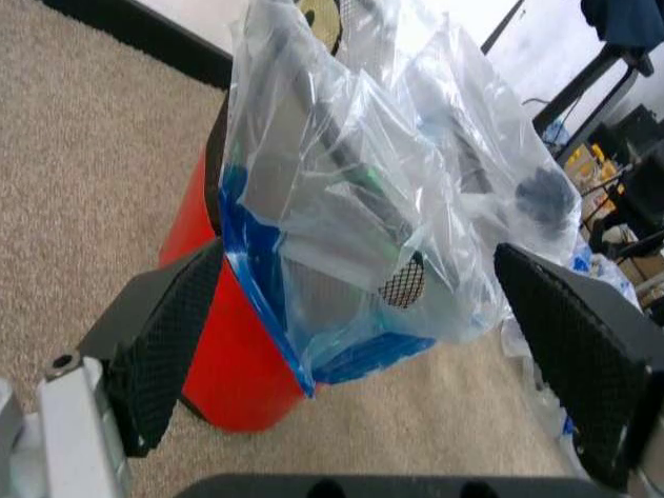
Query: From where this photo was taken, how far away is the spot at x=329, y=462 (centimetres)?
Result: 38.9 centimetres
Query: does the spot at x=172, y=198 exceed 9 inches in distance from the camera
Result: yes
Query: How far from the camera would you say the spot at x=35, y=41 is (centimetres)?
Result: 36.7 centimetres
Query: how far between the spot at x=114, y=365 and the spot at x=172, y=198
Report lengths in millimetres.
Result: 369 millimetres
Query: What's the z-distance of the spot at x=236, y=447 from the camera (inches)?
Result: 13.0 inches
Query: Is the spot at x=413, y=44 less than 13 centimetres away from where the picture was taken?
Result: no
